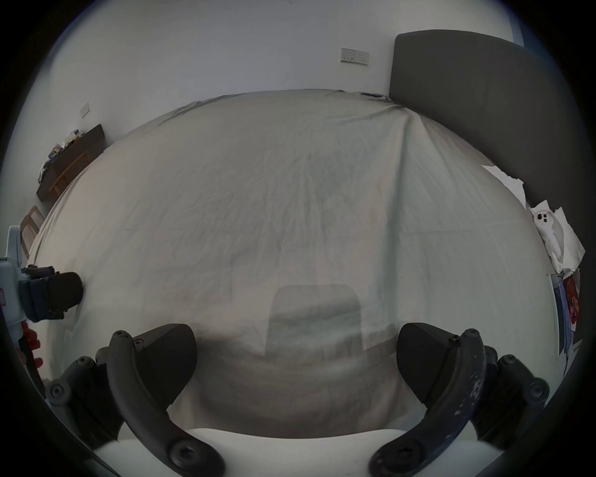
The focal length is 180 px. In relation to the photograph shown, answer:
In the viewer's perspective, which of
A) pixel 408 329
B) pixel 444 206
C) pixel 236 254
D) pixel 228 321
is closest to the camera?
pixel 408 329

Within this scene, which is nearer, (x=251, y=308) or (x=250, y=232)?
(x=251, y=308)

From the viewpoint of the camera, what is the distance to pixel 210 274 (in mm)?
99

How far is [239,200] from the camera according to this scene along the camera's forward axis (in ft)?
0.463

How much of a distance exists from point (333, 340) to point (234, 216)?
10.9cm

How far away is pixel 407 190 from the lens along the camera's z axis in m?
0.152

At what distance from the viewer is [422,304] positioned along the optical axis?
84 mm

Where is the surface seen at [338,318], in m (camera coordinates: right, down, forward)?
(0.021, 0.041, 0.083)

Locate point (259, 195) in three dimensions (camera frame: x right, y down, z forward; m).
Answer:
(-0.033, -0.037, 0.144)

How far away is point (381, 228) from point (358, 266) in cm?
3.9

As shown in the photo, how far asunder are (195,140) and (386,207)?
33.0 cm

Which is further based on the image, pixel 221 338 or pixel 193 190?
pixel 193 190

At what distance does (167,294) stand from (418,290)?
159mm

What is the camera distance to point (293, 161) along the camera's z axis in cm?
18.0

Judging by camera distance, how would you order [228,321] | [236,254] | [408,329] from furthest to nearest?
[236,254], [228,321], [408,329]

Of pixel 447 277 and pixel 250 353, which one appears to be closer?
pixel 250 353

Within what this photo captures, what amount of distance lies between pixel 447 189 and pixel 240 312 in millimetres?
246

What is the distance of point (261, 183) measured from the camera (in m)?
0.155

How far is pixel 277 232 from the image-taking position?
120 mm

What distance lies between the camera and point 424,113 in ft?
1.798

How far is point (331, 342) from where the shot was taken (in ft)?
0.249

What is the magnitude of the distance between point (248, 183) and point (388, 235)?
12.8cm

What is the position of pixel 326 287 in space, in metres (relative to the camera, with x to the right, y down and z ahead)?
(0.016, 0.027, 0.094)
